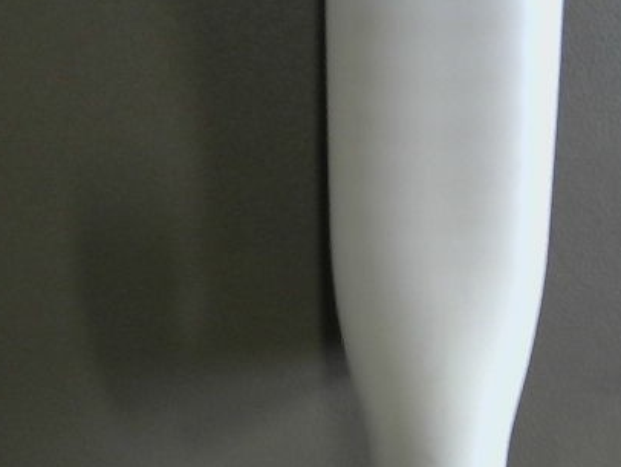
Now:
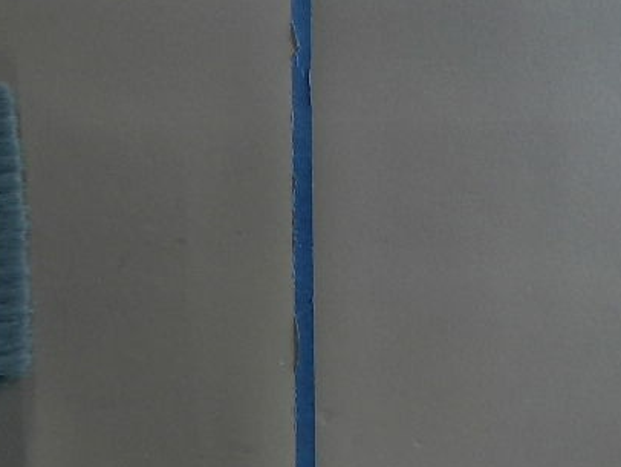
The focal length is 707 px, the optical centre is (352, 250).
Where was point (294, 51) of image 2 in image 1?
out of view
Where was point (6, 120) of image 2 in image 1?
out of view
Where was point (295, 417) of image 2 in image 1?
out of view
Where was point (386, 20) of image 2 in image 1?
out of view
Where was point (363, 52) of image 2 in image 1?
out of view
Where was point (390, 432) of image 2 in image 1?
out of view
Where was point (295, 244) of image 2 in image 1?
out of view
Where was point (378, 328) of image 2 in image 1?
out of view
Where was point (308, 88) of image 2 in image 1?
out of view
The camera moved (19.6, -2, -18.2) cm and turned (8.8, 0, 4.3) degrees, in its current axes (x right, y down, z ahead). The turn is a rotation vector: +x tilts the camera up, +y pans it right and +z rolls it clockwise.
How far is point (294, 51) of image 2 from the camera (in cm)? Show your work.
In image 1: out of view, so can't triangulate
Estimated depth ~ 35.8 cm
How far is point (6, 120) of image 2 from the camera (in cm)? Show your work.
In image 1: out of view, so can't triangulate
Estimated depth ~ 35.4 cm
